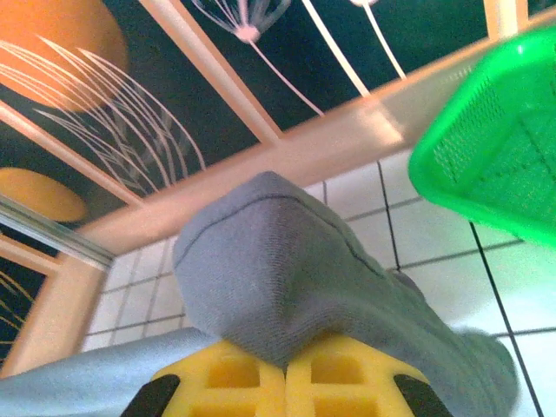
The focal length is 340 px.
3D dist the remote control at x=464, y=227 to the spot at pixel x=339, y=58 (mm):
not found
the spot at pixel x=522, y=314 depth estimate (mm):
354
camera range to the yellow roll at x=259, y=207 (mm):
not in view
